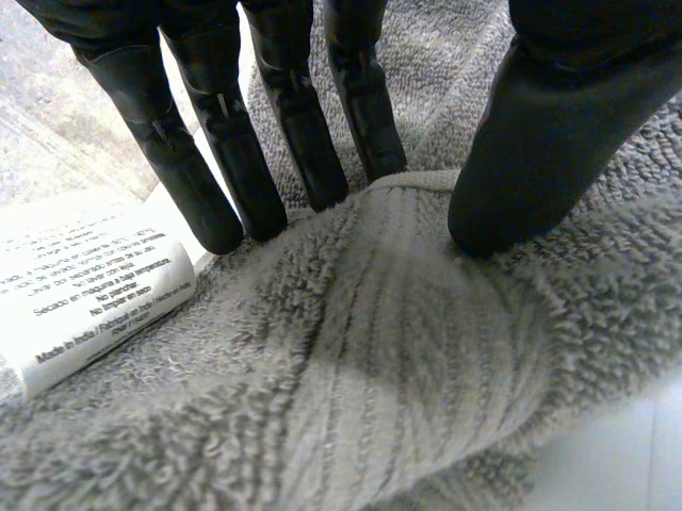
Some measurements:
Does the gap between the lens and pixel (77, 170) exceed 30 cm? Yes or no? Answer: Yes
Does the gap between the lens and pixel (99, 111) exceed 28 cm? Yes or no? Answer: Yes
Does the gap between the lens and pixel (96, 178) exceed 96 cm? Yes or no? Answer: No
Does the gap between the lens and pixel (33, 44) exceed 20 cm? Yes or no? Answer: Yes
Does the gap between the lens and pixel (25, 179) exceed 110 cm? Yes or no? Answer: No
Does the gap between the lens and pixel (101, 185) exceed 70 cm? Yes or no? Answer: No
